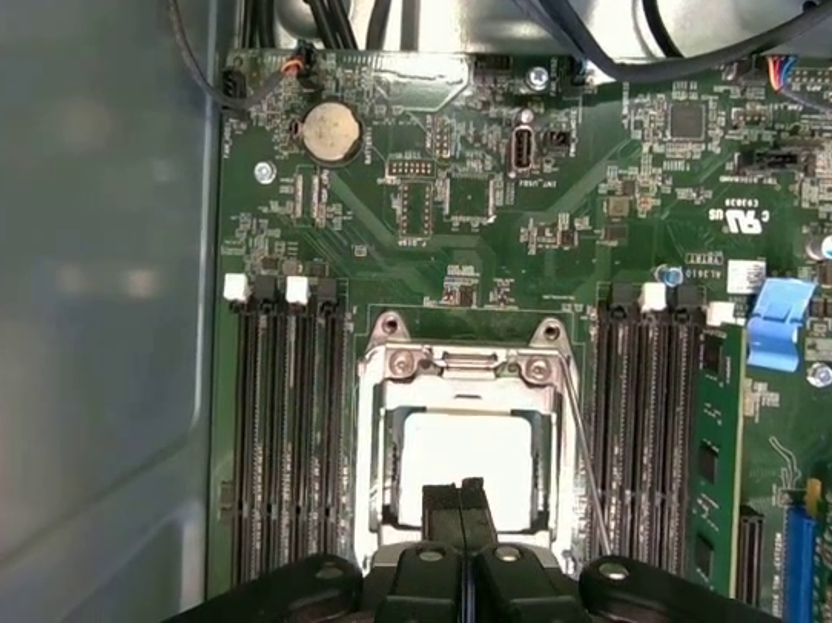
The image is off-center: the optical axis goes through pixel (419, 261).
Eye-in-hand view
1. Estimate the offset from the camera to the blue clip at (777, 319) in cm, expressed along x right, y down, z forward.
[12.1, 2.0, 20.5]
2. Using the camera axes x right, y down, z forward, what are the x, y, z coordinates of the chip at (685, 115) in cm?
[9.1, -5.0, 20.9]
